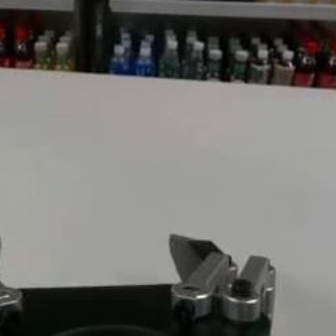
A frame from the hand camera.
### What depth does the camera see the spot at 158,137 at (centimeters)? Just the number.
49.3

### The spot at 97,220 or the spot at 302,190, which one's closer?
spot at 97,220

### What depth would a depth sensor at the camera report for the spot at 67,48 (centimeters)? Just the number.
142.1

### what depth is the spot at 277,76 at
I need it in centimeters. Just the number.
148.0

